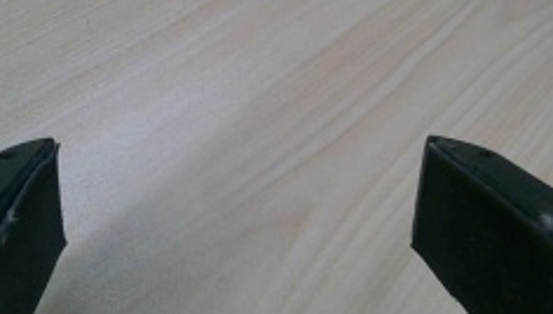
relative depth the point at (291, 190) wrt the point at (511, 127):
-4.8 cm
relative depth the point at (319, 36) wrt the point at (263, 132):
2.7 cm
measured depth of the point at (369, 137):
17.7 cm
